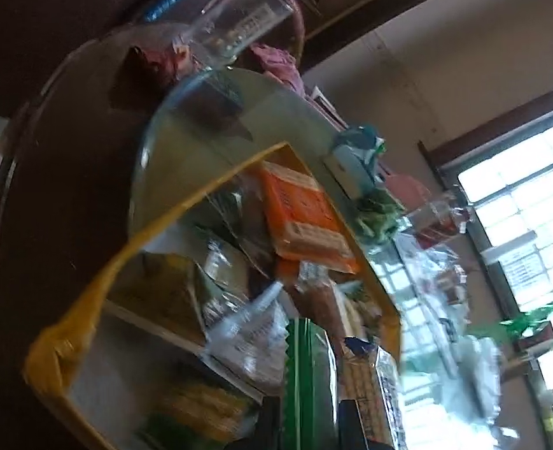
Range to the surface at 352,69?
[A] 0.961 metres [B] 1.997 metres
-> [B]
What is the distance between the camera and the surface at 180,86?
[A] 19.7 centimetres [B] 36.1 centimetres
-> [B]
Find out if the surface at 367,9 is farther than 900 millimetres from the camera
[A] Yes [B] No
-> [A]
